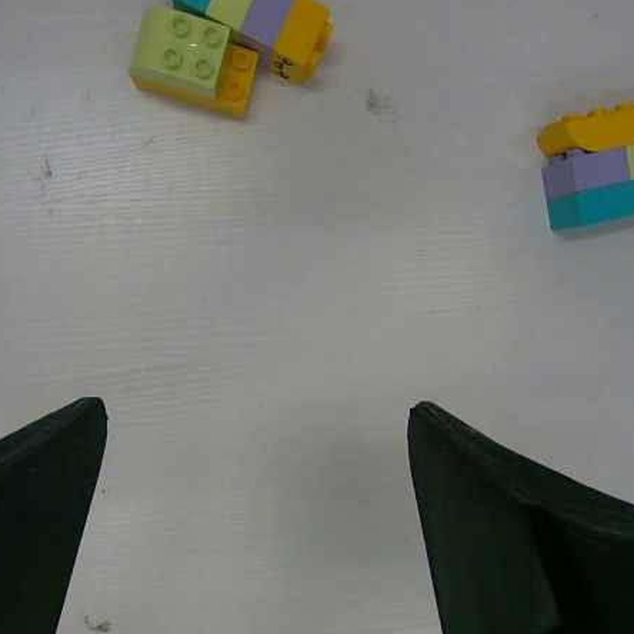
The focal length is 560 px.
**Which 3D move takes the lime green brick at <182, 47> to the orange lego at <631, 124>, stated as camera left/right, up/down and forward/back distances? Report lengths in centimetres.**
Right 24 centimetres, down 3 centimetres, forward 3 centimetres

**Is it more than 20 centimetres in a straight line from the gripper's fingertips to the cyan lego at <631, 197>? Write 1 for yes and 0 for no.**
1

